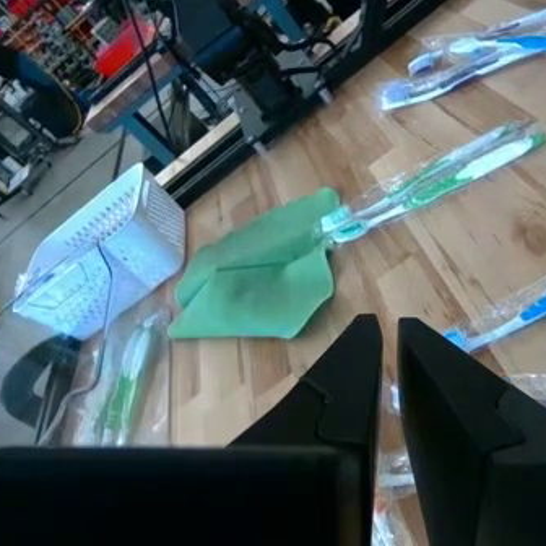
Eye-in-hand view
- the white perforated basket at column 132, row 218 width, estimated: 206 millimetres
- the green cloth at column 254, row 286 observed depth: 461 millimetres
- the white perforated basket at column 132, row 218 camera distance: 551 millimetres
